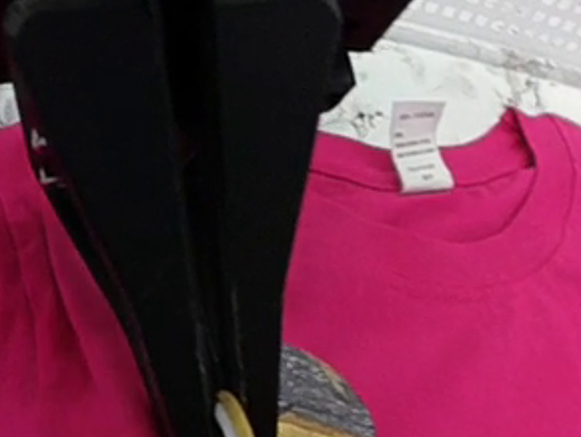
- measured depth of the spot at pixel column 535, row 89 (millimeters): 389
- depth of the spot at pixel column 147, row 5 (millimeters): 87
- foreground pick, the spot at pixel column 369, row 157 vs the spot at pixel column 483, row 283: spot at pixel column 483, row 283
